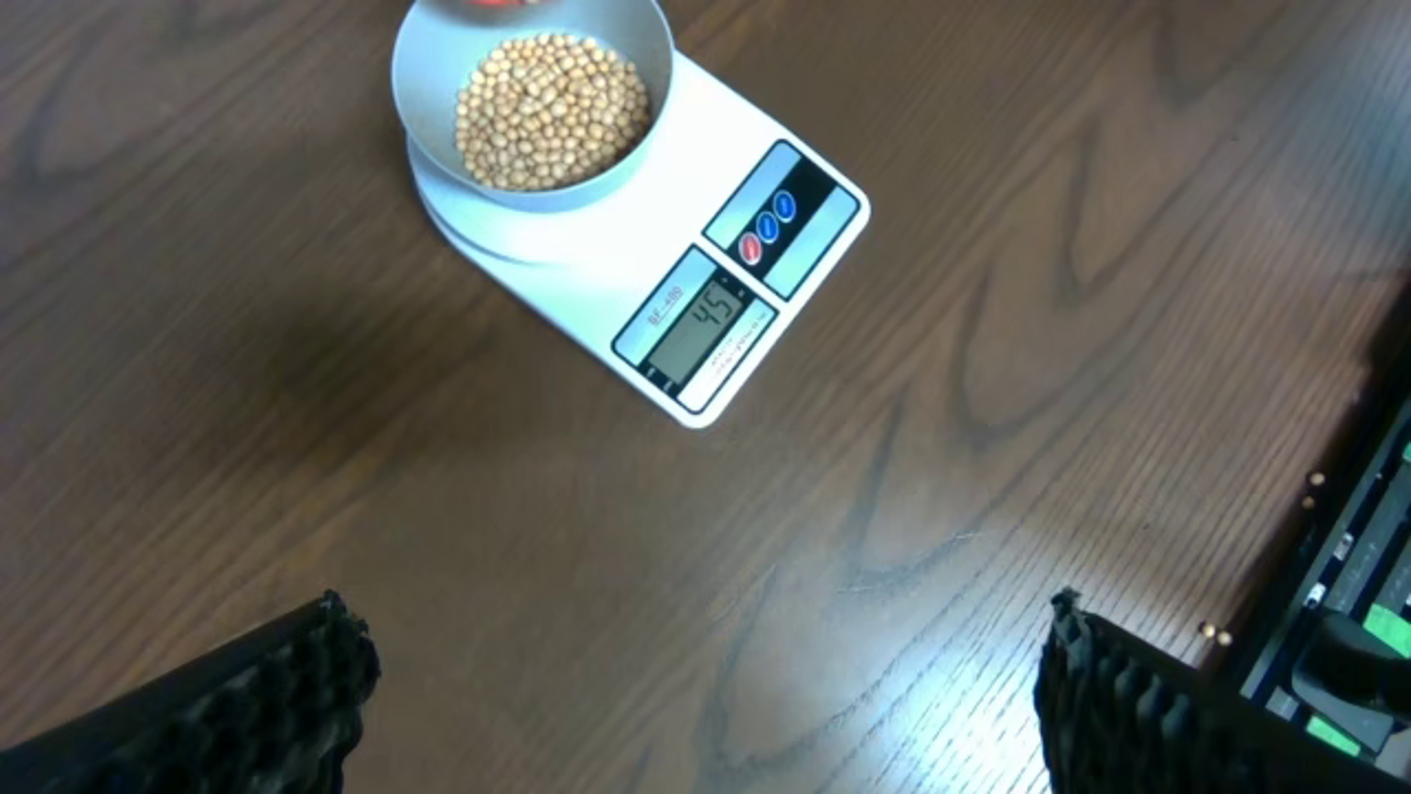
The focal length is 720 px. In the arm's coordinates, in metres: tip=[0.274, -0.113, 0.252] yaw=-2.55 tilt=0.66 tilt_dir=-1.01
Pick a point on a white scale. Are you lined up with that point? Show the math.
White scale: pixel (673, 274)
Spot straight below the gripper: (696, 575)
Offset right in the picture ≈ -0.013 m
Offset up in the picture ≈ 0.145 m
Picture right, in the arm's axes = (cos(yaw), sin(yaw)) = (cos(-2.55), sin(-2.55)) = (-0.830, -0.558)
Picture up, in the arm's axes = (-sin(yaw), cos(yaw)) = (0.558, -0.830)
Move = offset right × picture right + offset up × picture up = -0.013 × (-0.830, -0.558) + 0.145 × (0.558, -0.830) = (0.092, -0.113) m
Target = tip + move = (0.274, -0.113) + (0.092, -0.113) = (0.366, -0.226) m
Distance to move = √(0.092² + (-0.113)²) = 0.146 m
Lined up (within 0.02 m)? 0.146 ≥ 0.02, so no
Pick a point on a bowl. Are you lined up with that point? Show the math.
Bowl: pixel (437, 65)
Spot straight below the gripper: (696, 575)
Offset right in the picture ≈ -0.120 m
Offset up in the picture ≈ 0.226 m
Picture right, in the arm's axes = (cos(yaw), sin(yaw)) = (cos(-2.55), sin(-2.55)) = (-0.830, -0.558)
Picture up, in the arm's axes = (-sin(yaw), cos(yaw)) = (0.558, -0.830)
Move = offset right × picture right + offset up × picture up = -0.120 × (-0.830, -0.558) + 0.226 × (0.558, -0.830) = (0.226, -0.121) m
Target = tip + move = (0.274, -0.113) + (0.226, -0.121) = (0.500, -0.234) m
Distance to move = √(0.226² + (-0.121)²) = 0.256 m
Lined up (within 0.02 m)? 0.256 ≥ 0.02, so no
